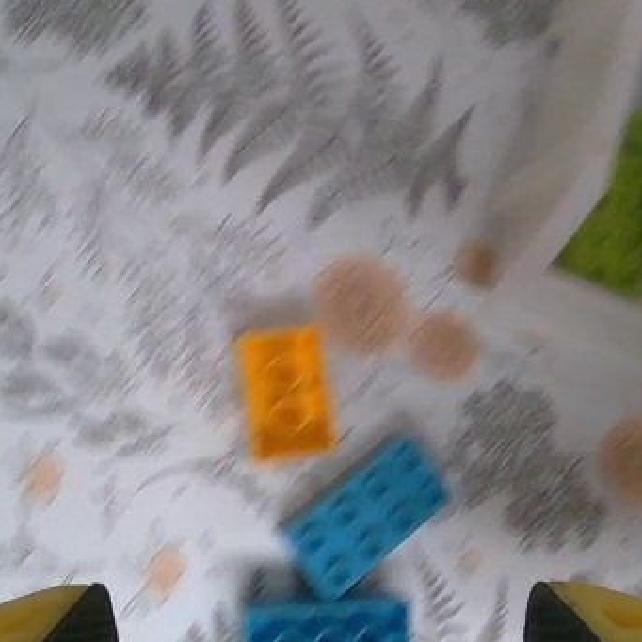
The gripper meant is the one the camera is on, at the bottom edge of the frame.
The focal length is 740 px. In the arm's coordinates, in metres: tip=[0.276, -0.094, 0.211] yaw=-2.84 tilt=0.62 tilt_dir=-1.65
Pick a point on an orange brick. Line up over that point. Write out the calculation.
Orange brick: at (287, 392)
Going straight down, the gripper lands at: (187, 498)
Gap right in the image ≈ 0.035 m
Gap up in the image ≈ 0.039 m
Image right, in the arm's axes = (cos(yaw), sin(yaw)) = (cos(-2.84), sin(-2.84)) = (-0.955, -0.297)
Image up, in the arm's axes = (-sin(yaw), cos(yaw)) = (0.297, -0.955)
Move = gap right × image right + gap up × image up = 0.035 × (-0.955, -0.297) + 0.039 × (0.297, -0.955) = (-0.022, -0.048) m
New position = tip + move = (0.276, -0.094) + (-0.022, -0.048) = (0.254, -0.142) m
Length of the move = √((-0.022)² + (-0.048)²) = 0.053 m
Lined up before moving (within 0.02 m)? 0.053 ≥ 0.02, so no
